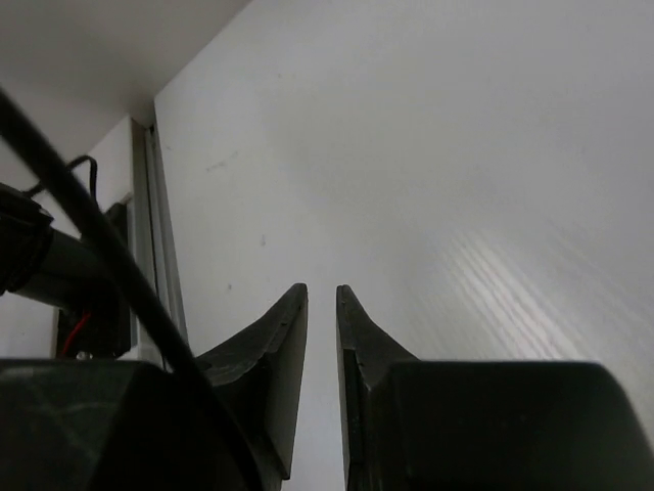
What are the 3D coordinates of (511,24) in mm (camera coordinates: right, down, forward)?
(111, -138, 250)

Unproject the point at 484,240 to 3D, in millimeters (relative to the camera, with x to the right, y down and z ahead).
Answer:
(72, -1, 194)

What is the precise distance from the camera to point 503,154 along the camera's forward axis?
0.210 metres

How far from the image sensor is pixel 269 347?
0.284 feet

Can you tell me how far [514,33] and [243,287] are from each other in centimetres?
23.8

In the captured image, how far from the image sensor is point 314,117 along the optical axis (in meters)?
0.321

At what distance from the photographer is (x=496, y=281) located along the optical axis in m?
0.182

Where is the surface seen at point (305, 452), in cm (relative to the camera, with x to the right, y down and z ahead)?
(-1.5, 10.3, 19.5)

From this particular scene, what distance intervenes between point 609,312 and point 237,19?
53.5cm

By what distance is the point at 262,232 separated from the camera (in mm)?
292

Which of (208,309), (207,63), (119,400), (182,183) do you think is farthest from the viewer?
(207,63)

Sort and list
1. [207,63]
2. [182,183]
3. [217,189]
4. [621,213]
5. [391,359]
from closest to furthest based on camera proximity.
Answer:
[391,359] < [621,213] < [217,189] < [182,183] < [207,63]

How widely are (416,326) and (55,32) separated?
52.7 cm

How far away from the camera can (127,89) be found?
531mm

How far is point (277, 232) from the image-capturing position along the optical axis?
28.3 cm

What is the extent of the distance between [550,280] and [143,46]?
21.30 inches

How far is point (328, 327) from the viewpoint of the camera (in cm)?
22.1

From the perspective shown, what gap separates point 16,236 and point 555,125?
363 mm

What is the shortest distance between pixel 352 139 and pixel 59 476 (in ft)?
0.890

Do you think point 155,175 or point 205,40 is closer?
point 155,175

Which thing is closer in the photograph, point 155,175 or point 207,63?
point 155,175

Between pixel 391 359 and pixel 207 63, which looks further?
pixel 207 63

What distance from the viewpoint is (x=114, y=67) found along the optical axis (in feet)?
1.658
